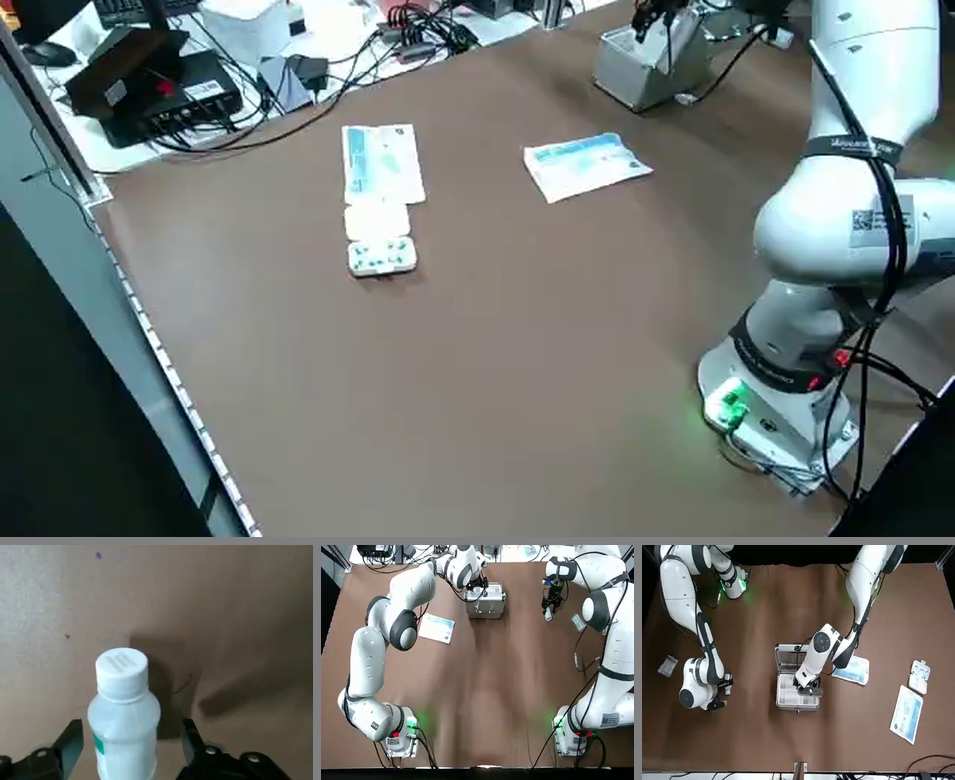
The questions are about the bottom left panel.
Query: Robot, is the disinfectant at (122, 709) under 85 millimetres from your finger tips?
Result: Yes
